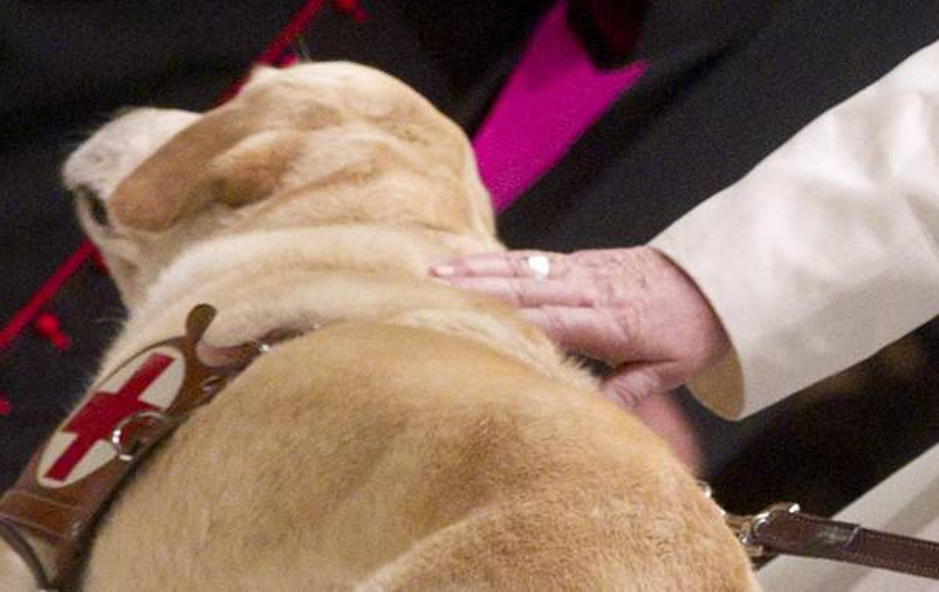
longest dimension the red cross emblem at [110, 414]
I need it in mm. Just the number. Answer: 95
